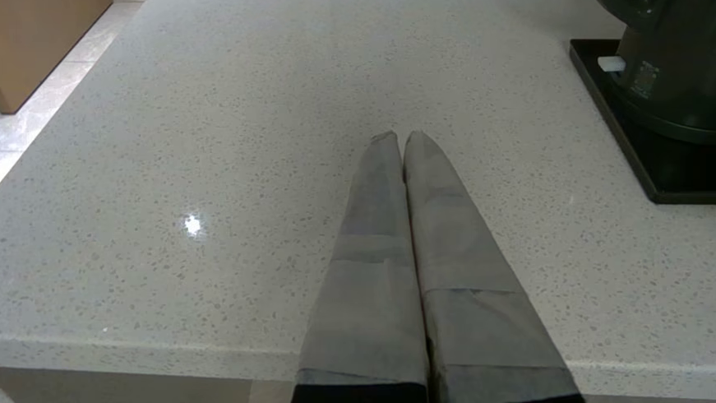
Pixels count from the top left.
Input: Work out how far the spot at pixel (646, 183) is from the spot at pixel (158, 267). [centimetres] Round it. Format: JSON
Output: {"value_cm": 37}
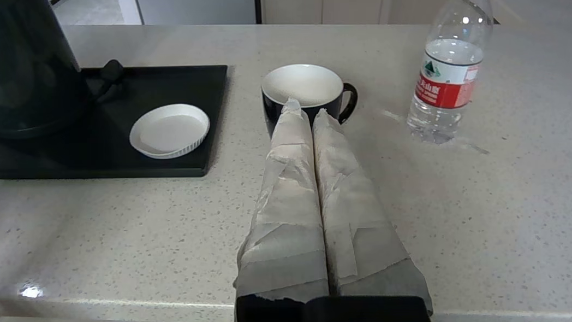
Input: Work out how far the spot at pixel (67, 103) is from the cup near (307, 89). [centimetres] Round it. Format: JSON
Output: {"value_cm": 33}
